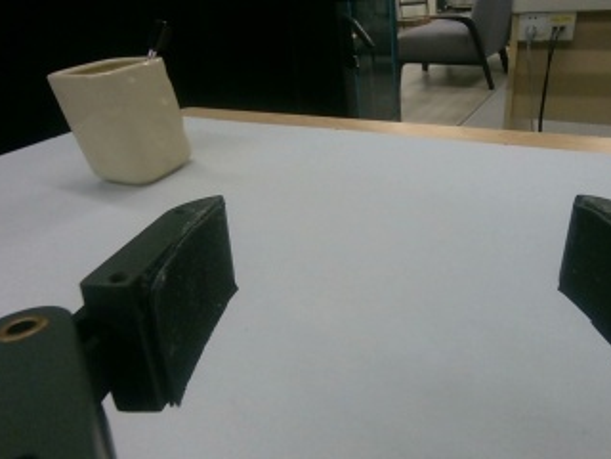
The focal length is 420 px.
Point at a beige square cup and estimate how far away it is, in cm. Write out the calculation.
Pixel: (113, 92)
Edge pixels: (75, 136), (176, 102)
Size in pixels = √((176 − 75)² + (136 − 102)²) = 107 px
Actual size ≈ 9.9 cm
Distance from the camera = focal length × actual size ÷ size in pixels = 420 × 9.9 ÷ 107 = 38.9 cm
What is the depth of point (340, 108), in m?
1.663
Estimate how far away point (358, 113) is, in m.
1.787
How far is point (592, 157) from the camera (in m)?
0.378
